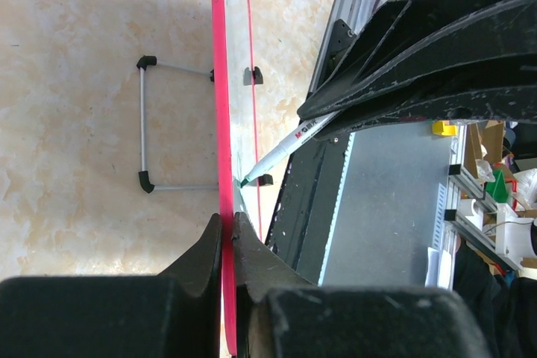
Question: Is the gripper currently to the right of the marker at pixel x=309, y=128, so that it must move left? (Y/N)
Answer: N

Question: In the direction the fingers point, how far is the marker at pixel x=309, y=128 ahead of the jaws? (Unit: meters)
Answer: 0.066

